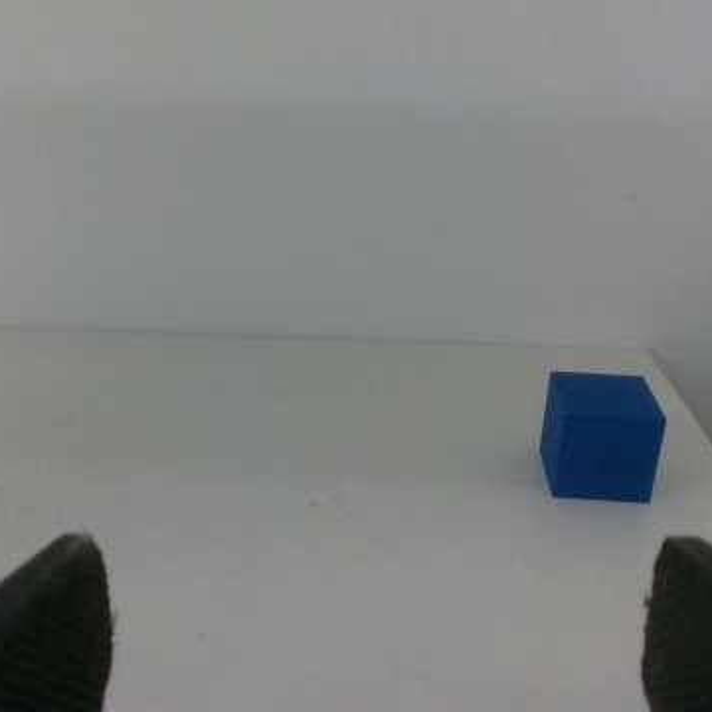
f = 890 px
Compute the lateral displacement of the blue cube seen at column 604, row 436 from the center of the fingertips. In inches, please. Leave out the unit. Positive means right.
+5.3
Along the line the hand is pointing, how far ahead of the fingertips does the blue cube seen at column 604, row 436 lie? In inches, please. Leave out the unit.
12.9
